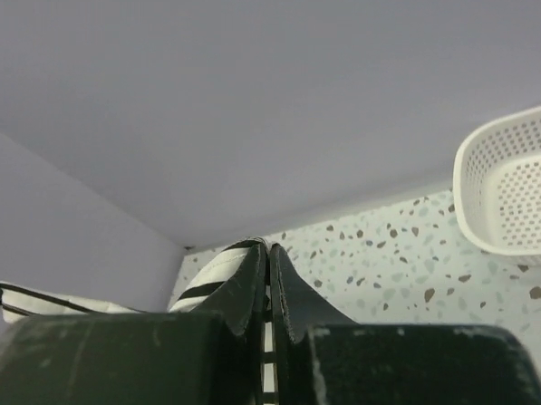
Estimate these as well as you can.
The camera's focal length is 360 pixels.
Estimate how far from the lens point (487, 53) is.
approximately 478 millimeters
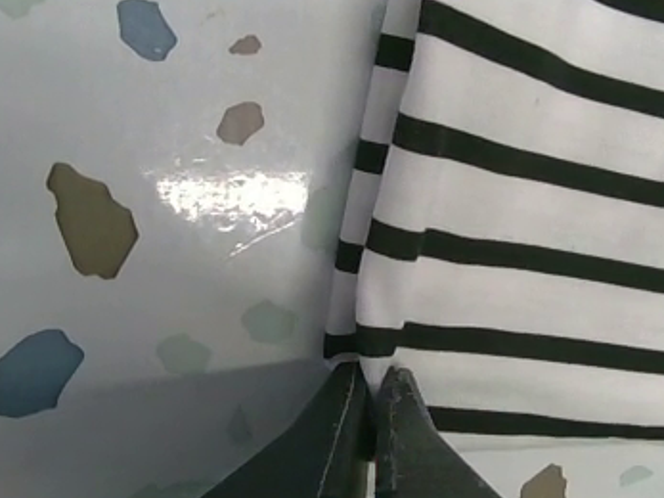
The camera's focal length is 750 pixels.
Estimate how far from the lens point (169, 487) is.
approximately 141 millimeters
